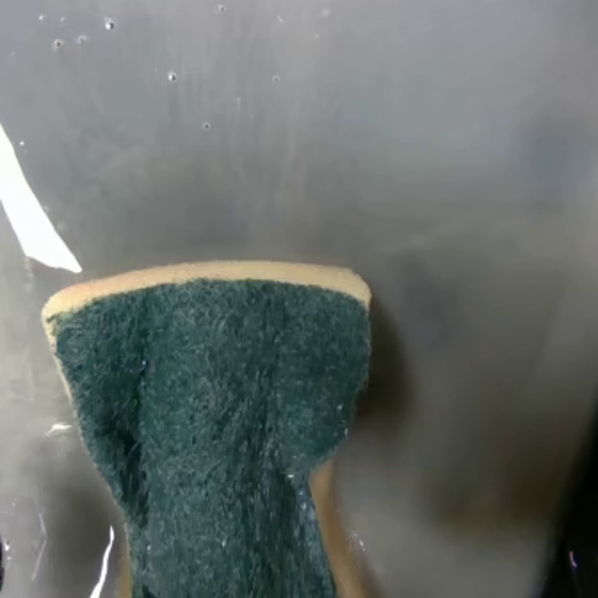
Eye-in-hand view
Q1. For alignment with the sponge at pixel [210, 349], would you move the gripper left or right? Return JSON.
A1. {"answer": "left"}

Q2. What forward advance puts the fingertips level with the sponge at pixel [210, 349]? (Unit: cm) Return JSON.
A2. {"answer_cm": 0.6}

